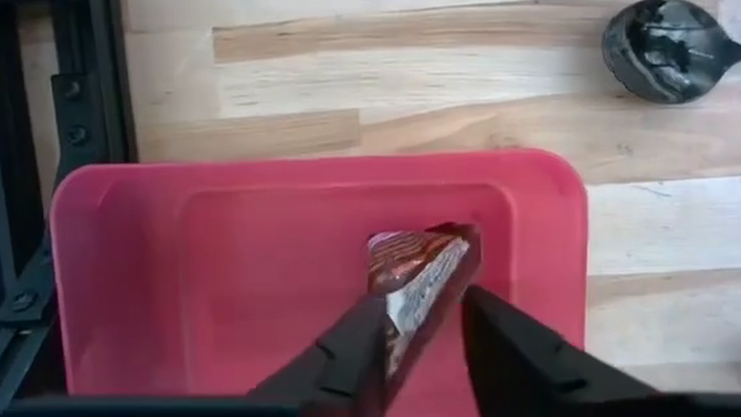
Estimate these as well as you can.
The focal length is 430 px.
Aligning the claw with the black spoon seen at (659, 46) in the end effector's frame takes 9.9 centimeters right and 6.6 centimeters up.
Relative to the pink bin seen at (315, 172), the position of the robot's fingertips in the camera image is lower.
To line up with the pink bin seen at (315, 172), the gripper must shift left.
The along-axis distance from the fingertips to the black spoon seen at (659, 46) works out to 8.8 centimeters.
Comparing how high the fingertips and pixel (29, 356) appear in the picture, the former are higher.
